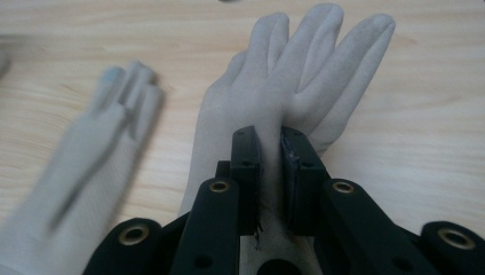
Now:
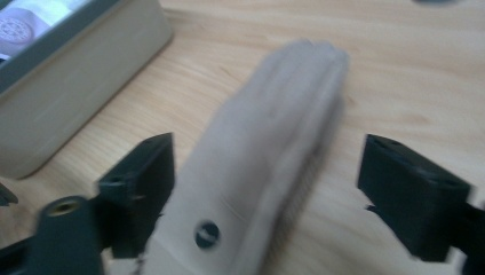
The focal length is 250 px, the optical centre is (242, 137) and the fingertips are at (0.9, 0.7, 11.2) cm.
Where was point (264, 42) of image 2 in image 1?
[103, 53]
